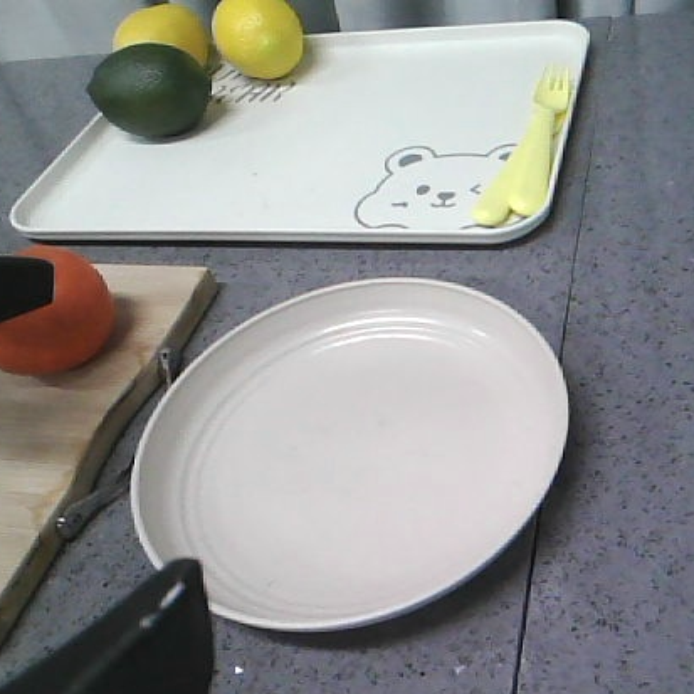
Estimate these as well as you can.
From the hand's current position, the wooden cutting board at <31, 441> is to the left.
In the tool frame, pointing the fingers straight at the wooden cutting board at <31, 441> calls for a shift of 215 millimetres left and 101 millimetres down.
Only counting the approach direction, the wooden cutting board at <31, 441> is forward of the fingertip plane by 279 millimetres.
